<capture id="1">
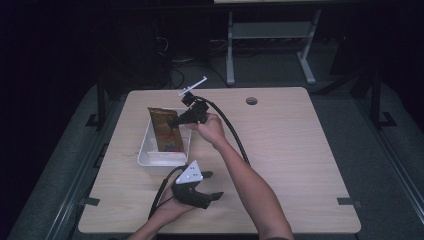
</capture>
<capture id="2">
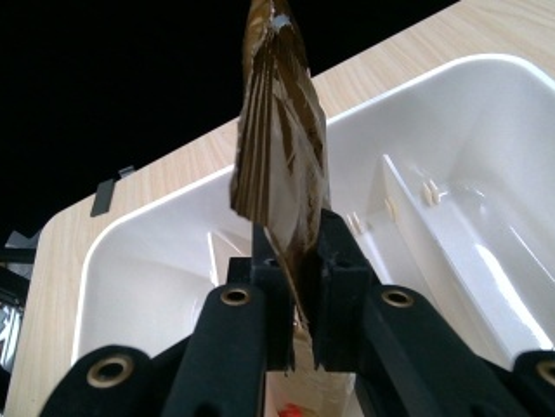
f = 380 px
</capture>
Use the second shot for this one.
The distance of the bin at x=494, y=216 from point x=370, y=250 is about 7 centimeters.
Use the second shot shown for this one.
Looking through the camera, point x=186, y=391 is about 5 centimeters away.
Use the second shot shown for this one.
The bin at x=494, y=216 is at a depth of 22 centimeters.
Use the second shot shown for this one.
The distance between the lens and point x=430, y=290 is 21 centimeters.
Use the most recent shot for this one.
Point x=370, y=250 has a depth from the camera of 24 centimeters.
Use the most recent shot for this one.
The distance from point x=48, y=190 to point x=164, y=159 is 97 centimeters.
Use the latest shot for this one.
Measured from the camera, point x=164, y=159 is 39 centimeters away.
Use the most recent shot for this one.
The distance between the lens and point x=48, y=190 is 115 centimeters.
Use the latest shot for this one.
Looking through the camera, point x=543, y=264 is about 20 centimeters away.
